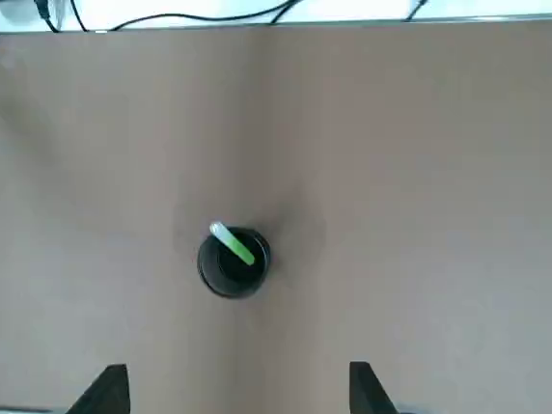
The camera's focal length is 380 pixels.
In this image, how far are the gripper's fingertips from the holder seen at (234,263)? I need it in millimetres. 384 millimetres
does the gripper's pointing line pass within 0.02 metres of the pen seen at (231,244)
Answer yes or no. no
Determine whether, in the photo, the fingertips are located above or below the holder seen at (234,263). below
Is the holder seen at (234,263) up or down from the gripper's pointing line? down
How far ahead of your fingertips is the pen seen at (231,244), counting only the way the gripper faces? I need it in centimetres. 30.6 centimetres
